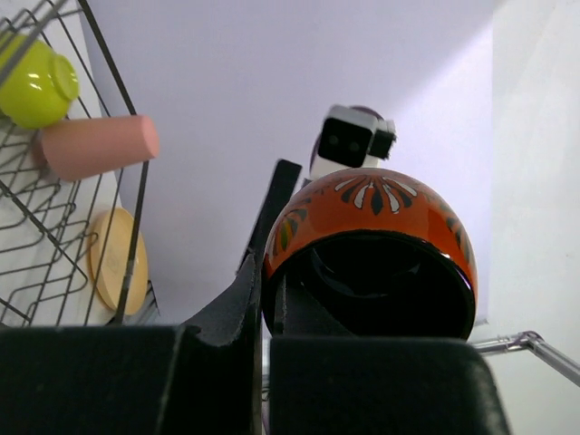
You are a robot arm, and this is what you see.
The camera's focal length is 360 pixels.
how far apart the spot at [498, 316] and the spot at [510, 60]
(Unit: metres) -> roughly 0.703 metres
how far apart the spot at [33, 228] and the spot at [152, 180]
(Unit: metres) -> roughly 0.350 metres
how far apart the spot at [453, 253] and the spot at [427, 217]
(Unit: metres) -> roughly 0.014 metres
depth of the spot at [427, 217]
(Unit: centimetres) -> About 11.7 centimetres from the camera.
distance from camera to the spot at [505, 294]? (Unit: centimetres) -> It's about 102.5 centimetres away.
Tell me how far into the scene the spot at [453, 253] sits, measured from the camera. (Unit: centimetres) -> Around 11.5 centimetres.
